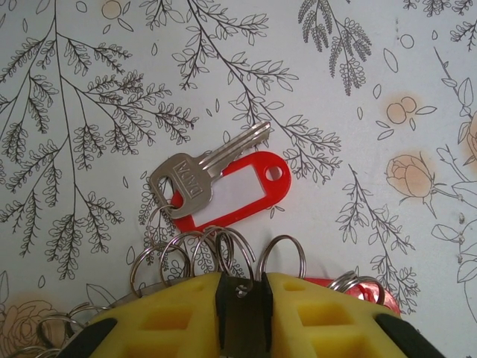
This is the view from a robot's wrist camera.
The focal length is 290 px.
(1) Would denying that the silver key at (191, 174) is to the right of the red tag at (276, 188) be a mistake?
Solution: no
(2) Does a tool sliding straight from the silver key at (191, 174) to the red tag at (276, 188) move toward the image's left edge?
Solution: no
